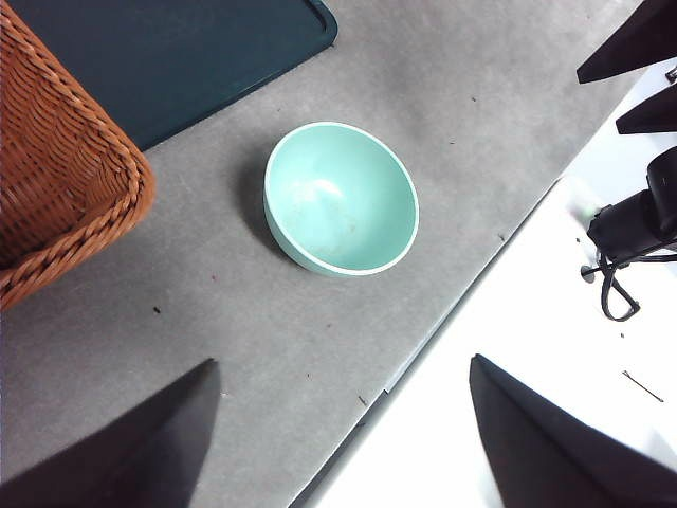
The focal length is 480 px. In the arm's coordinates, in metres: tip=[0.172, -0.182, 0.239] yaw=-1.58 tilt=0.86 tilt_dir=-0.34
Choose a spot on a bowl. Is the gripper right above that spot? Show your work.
Bowl: at (341, 200)
Where the gripper would land: (228, 440)
Gap right in the picture ≈ 0.072 m
Gap up in the picture ≈ 0.189 m
Picture right, in the arm's axes = (cos(yaw), sin(yaw)) = (cos(-1.58), sin(-1.58)) = (-0.009, -1.000)
Picture up, in the arm's axes = (-sin(yaw), cos(yaw)) = (1.000, -0.009)
Move = gap right × picture right + gap up × picture up = 0.072 × (-0.009, -1.000) + 0.189 × (1.000, -0.009) = (0.188, -0.074) m
Target = tip + move = (0.172, -0.182) + (0.188, -0.074) = (0.360, -0.256) m
Length of the move = √(0.188² + (-0.074)²) = 0.202 m
Lined up (within 0.02 m)? 0.202 ≥ 0.02, so no
